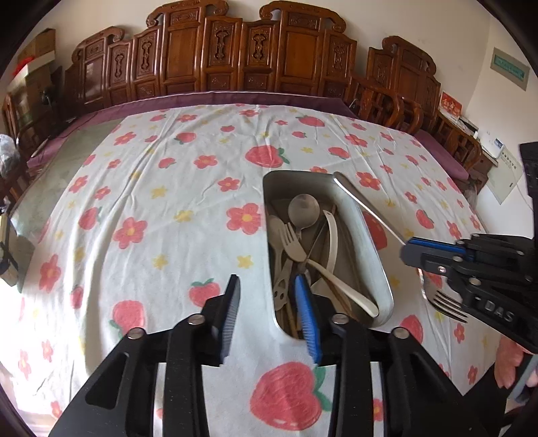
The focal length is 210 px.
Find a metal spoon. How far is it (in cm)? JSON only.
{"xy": [304, 210], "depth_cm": 27.2}
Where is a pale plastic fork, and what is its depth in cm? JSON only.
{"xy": [293, 240], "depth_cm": 24.7}
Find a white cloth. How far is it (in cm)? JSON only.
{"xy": [151, 219], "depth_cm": 26.4}
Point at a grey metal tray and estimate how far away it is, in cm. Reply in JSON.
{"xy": [370, 242], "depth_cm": 21.3}
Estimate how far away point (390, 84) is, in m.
0.958
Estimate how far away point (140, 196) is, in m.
0.288
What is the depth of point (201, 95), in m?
0.899
